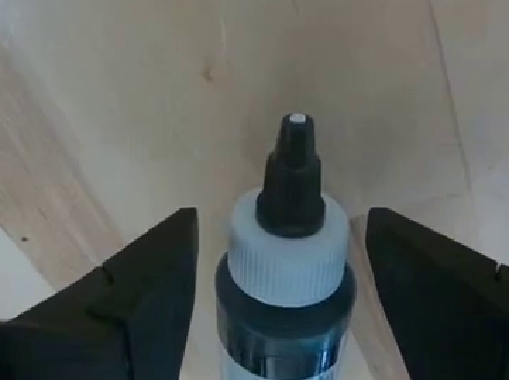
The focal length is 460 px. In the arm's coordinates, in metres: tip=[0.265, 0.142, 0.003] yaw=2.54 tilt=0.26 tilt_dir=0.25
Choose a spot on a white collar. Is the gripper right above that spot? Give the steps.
White collar: pixel (284, 259)
Going straight down, the gripper lands at: (284, 224)
Offset right in the picture ≈ 0.002 m
Offset up in the picture ≈ 0.010 m (measured parallel to the ground, though from here the point appears below the landing spot)
Picture right, in the arm's axes = (cos(yaw), sin(yaw)) = (cos(2.54), sin(2.54)) = (-0.824, 0.566)
Picture up, in the arm's axes = (-sin(yaw), cos(yaw)) = (-0.566, -0.824)
Move = offset right · picture right + offset up · picture up = 0.002 · (-0.824, 0.566) + 0.010 · (-0.566, -0.824) = (-0.007, -0.007) m
Target = tip + move = (0.265, 0.142) + (-0.007, -0.007) = (0.258, 0.135) m
Length of the move = √((-0.007)² + (-0.007)²) = 0.010 m
Lined up (within 0.02 m)? 0.010 < 0.02, so yes
